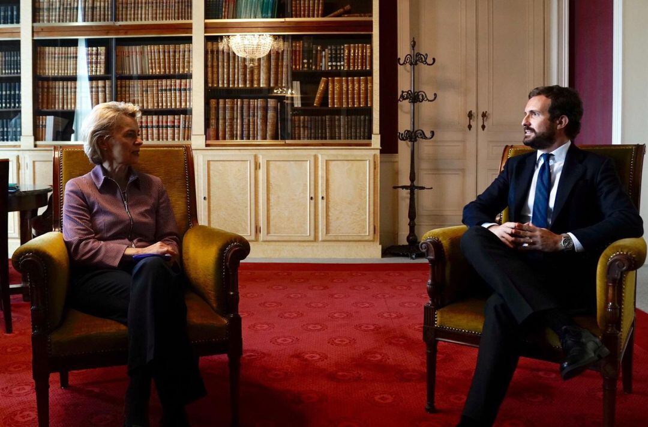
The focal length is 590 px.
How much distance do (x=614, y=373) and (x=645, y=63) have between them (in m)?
3.55

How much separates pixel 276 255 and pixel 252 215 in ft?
1.28

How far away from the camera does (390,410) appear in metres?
1.92

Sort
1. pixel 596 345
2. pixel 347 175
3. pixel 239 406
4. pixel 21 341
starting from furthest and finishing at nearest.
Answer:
pixel 347 175, pixel 21 341, pixel 239 406, pixel 596 345

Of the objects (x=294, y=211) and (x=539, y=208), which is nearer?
(x=539, y=208)

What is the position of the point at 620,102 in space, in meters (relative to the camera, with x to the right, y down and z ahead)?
(2.21, -0.82, 4.42)

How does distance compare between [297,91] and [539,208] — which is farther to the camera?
[297,91]

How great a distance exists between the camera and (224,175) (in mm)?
4941

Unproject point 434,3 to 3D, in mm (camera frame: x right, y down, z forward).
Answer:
(983, -1860, 5273)

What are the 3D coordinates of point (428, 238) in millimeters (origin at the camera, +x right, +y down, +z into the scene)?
(337, 82, 1923)

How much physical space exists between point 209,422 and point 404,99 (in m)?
3.86

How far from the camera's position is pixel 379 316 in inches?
120

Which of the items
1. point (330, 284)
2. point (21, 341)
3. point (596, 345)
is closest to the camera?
point (596, 345)

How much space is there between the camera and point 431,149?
5363 millimetres

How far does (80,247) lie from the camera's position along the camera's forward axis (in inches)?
74.7

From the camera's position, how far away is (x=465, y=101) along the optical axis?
533cm

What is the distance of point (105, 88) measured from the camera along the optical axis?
16.6ft

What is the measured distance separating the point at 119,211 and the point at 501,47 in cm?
426

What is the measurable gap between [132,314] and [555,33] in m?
4.77

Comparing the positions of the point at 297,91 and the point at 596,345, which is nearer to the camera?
the point at 596,345

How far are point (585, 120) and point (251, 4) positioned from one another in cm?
304

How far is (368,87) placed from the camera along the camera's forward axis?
4.94 m

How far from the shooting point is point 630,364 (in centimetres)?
207
